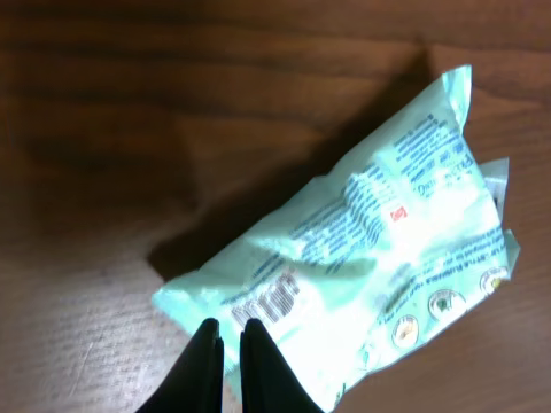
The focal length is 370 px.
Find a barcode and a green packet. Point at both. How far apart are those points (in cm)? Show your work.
Barcode: at (266, 308), depth ≈ 12.0 cm
Green packet: at (361, 267), depth ≈ 12.6 cm
Offset across the image ≈ 3.5 cm
Depth offset = 12.6 - 12.0 = 0.6 cm
Straight-line distance = sqrt(offset across the image^2 + depth offset^2) = sqrt(3.5^2 + 0.6^2) = 3.6 cm
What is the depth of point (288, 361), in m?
0.126
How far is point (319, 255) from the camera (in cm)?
12.4
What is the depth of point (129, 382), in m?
0.136
